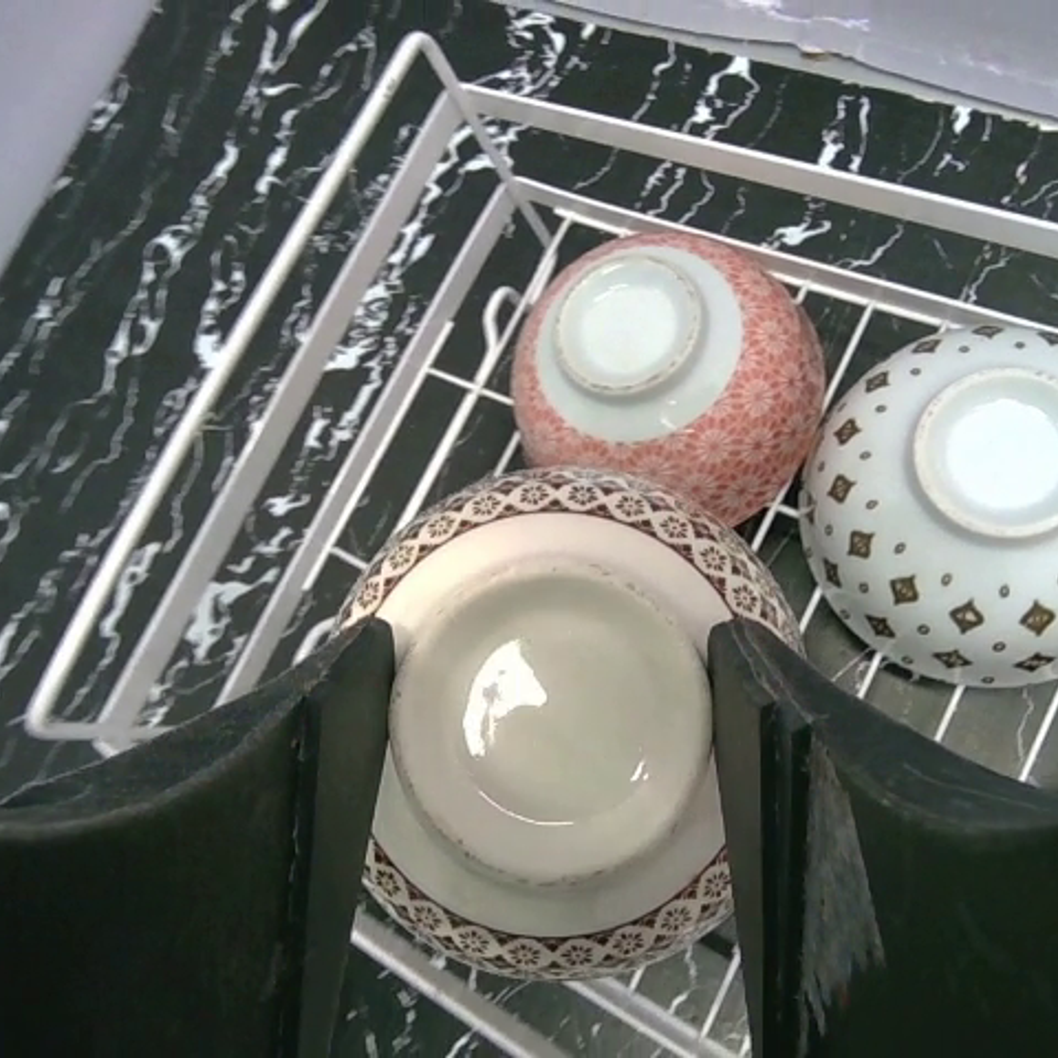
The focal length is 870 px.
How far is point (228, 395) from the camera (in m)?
0.442
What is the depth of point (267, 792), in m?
0.083
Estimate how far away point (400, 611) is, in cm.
15.2
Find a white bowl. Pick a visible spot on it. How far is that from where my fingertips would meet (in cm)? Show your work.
Where the fingertips would meet: at (558, 635), depth ≈ 14.9 cm
White bowl: at (547, 847), depth ≈ 13.8 cm
Forward = object depth − fingertip depth = 13.8 − 14.9 = -1.1 cm
Right of the fingertips ≈ -0.1 cm
Down from the fingertips ≈ 3.3 cm
Distance = √(forward² + right² + down²) = √((-1.1)² + (-0.1)² + 3.3²) = 3.5 cm
